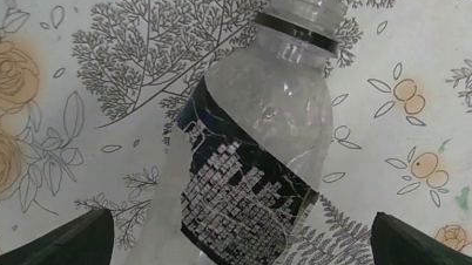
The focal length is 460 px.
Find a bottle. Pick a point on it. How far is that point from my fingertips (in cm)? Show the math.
Where the fingertips would meet: at (242, 223), depth ≈ 14.9 cm
Bottle: at (241, 175), depth ≈ 14.5 cm
Ahead = object depth - fingertip depth = 14.5 - 14.9 = -0.4 cm
Right of the fingertips ≈ 0.0 cm
Down from the fingertips ≈ -1.5 cm
Straight-line distance = sqrt(ahead^2 + right^2 + down^2) = sqrt((-0.4)^2 + 0.0^2 + (-1.5)^2) = 1.6 cm
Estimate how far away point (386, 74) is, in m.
0.190
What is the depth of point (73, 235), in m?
0.119
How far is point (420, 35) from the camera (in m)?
0.185
